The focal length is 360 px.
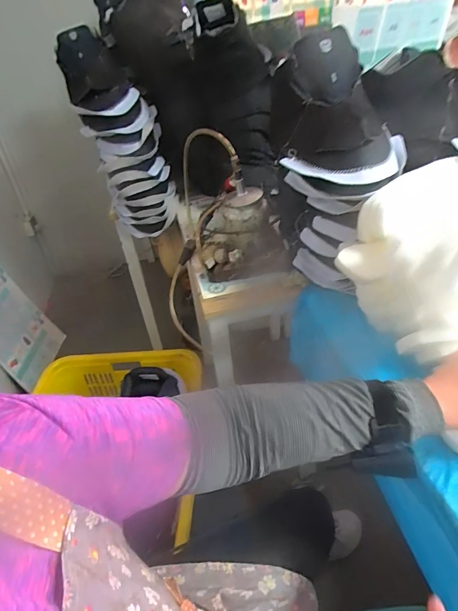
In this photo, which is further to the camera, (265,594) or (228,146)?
(228,146)

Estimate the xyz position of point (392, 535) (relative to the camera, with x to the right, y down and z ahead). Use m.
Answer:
(0.466, 0.655, 1.035)

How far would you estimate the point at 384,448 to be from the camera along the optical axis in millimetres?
417

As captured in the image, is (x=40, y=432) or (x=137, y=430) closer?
(x=40, y=432)

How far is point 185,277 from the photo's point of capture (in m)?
2.11

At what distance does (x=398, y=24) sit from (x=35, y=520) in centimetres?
126.0

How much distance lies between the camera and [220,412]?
0.38 meters

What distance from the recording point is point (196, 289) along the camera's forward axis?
838 mm

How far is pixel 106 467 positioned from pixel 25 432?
0.07m

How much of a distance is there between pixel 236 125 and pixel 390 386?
0.85 meters

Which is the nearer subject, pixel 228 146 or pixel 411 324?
pixel 411 324

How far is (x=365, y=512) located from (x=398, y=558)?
0.13 m

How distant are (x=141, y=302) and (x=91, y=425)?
1250mm

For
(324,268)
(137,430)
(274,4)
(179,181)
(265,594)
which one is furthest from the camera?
(274,4)

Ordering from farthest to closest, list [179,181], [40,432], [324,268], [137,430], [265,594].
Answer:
[179,181] → [324,268] → [265,594] → [137,430] → [40,432]

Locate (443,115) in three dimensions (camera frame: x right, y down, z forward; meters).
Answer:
(0.391, -0.346, 0.663)

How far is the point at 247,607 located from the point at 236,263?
0.61 metres

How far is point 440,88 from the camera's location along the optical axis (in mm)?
652

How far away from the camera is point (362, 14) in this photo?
0.88 m

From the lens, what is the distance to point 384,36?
3.098 ft

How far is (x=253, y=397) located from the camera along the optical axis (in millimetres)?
406

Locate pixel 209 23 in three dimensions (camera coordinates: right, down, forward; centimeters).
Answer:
(-4.8, -70.1, 90.6)

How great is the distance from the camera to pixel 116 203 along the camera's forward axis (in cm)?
113.2
